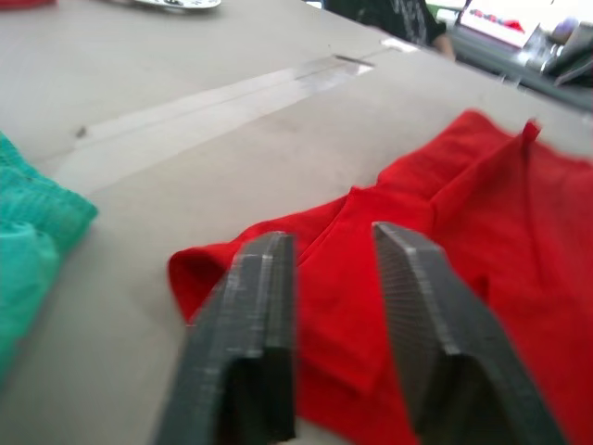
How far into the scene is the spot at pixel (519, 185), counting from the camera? Roughly 28.9 cm.
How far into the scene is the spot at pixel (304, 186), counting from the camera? Roughly 23.6 cm.
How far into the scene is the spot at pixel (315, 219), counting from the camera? Roughly 19.1 cm.
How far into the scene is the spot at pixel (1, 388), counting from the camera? Roughly 11.0 cm.
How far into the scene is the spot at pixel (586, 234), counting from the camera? Roughly 25.3 cm.
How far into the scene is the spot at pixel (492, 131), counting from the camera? Roughly 35.9 cm.
